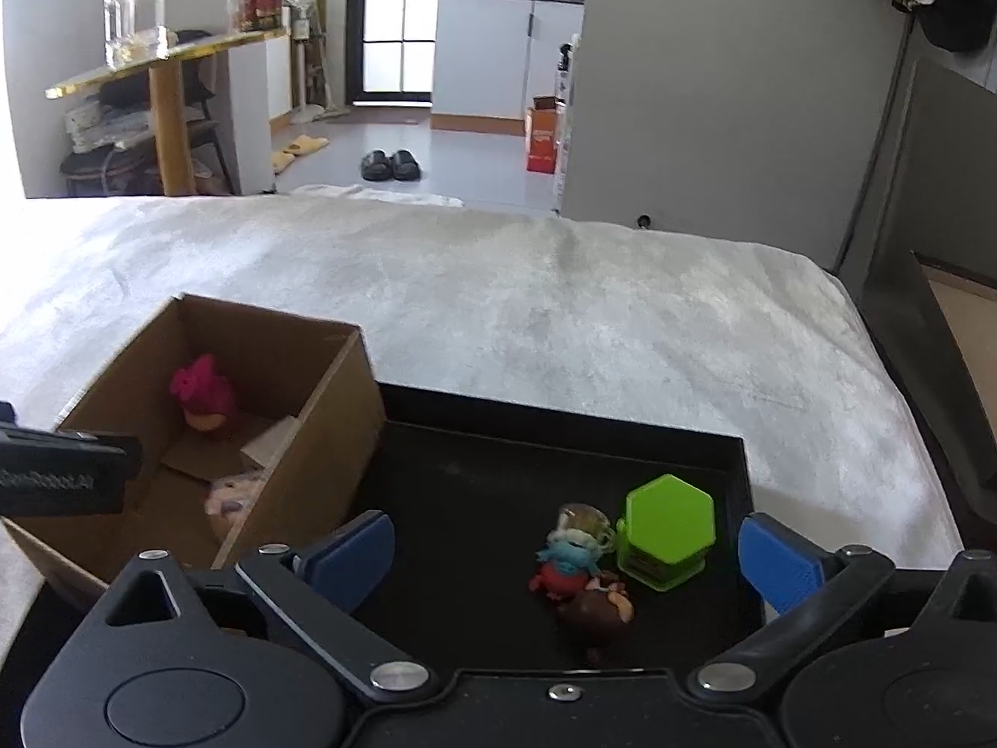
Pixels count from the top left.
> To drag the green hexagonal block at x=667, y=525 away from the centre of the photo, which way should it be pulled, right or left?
right
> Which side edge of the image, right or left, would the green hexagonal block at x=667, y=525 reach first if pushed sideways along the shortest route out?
right
